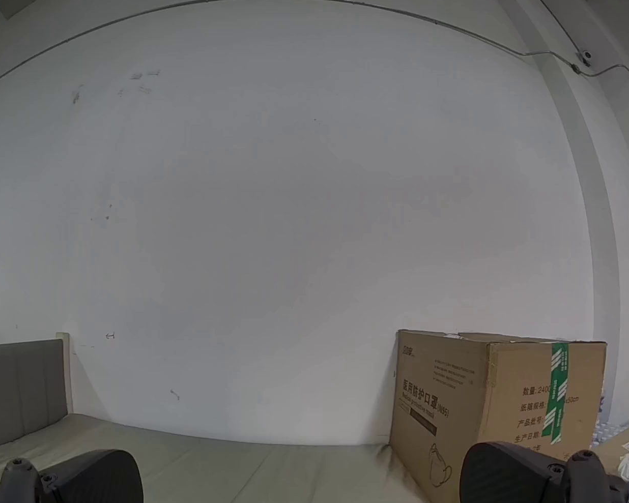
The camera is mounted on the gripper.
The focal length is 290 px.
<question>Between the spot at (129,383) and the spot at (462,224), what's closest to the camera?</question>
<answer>spot at (129,383)</answer>
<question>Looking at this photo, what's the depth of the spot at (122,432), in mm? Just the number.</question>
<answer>856</answer>
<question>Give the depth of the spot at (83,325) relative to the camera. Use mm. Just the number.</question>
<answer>1039</answer>
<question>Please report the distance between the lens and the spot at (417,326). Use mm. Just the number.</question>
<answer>1162</answer>
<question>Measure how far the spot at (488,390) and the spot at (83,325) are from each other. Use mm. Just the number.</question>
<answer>1574</answer>
